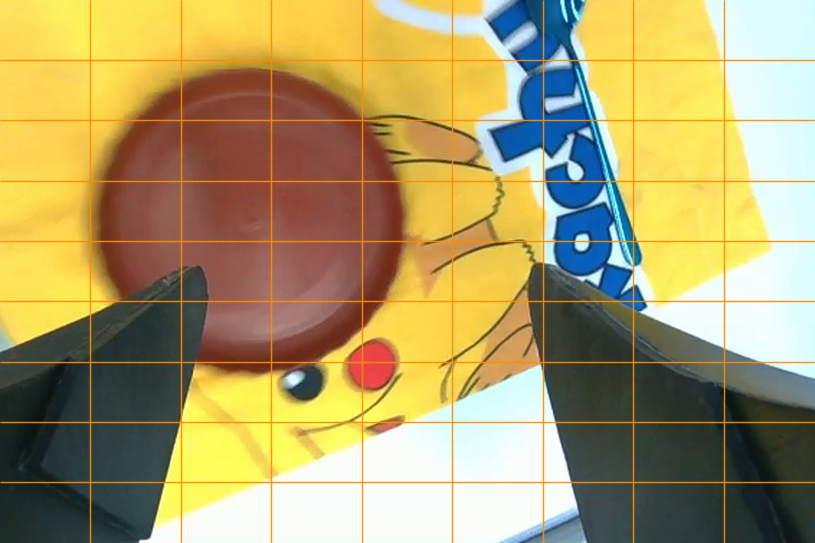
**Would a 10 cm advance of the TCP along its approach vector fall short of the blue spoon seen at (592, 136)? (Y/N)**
Y.

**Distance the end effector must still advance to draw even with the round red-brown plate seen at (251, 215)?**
Close to 12.7 cm.

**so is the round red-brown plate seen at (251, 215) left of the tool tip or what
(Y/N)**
Y.

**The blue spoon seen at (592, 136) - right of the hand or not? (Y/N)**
Y.

